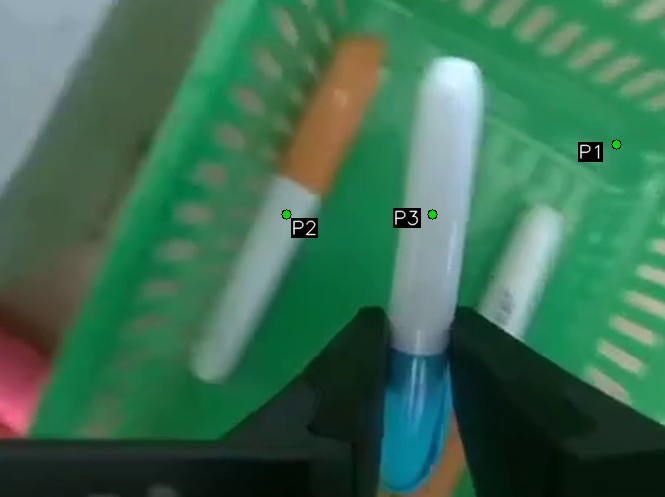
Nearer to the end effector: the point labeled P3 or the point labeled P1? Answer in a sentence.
The closer one is the point labeled P3.
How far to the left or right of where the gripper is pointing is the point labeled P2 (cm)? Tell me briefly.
About 2.8 cm left.
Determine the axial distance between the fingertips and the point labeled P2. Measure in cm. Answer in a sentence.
The point labeled P2 is 1.9 cm ahead.
